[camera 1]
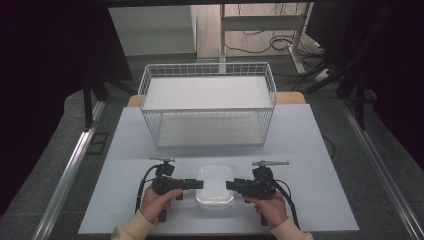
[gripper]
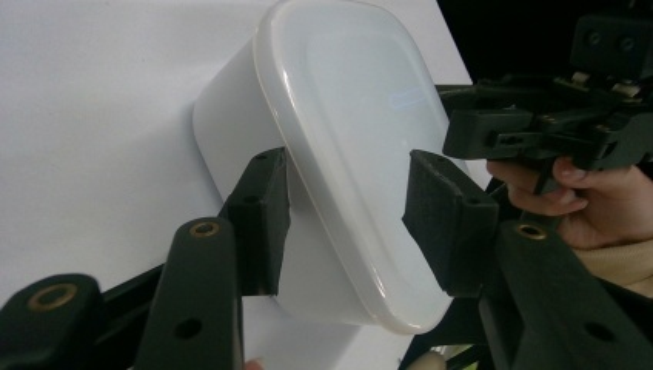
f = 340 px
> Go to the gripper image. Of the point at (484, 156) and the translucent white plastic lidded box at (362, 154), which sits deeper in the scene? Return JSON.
{"result": "point at (484, 156)"}
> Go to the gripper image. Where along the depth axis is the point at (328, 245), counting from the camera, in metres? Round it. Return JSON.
{"result_m": 0.11}
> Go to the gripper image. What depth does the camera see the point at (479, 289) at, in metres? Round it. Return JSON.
{"result_m": 0.08}
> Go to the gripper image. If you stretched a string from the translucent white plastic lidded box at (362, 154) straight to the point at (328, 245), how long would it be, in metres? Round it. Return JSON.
{"result_m": 0.03}
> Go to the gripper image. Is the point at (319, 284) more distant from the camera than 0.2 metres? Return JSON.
{"result": false}
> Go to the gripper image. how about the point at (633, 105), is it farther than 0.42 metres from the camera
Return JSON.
{"result": false}
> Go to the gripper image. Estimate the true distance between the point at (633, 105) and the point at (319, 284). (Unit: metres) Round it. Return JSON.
{"result_m": 0.19}
